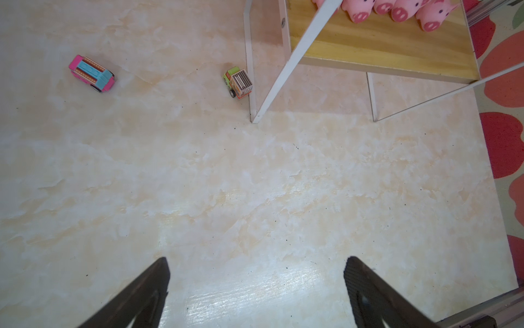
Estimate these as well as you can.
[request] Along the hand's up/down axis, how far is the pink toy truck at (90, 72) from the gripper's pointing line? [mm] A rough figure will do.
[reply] 77 mm up.
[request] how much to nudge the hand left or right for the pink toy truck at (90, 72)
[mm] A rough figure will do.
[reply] 214 mm to the left.
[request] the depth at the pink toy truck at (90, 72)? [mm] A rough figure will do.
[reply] Approximately 237 mm.
